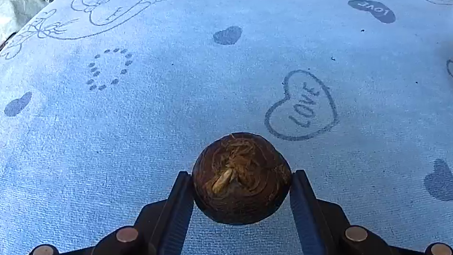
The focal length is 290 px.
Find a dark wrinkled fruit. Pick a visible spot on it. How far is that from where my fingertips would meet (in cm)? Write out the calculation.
Where the fingertips would meet: at (241, 180), depth ≈ 13.1 cm
Dark wrinkled fruit: at (240, 177), depth ≈ 10.7 cm
Ahead = object depth − fingertip depth = 10.7 − 13.1 = -2.4 cm
Right of the fingertips ≈ 0.0 cm
Down from the fingertips ≈ -0.8 cm
Distance = √(ahead² + right² + down²) = √((-2.4)² + 0.0² + (-0.8)²) = 2.5 cm
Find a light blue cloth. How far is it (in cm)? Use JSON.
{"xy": [108, 95], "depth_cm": 24.0}
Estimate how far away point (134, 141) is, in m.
0.20
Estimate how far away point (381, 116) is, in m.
0.22
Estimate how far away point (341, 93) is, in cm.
24.2
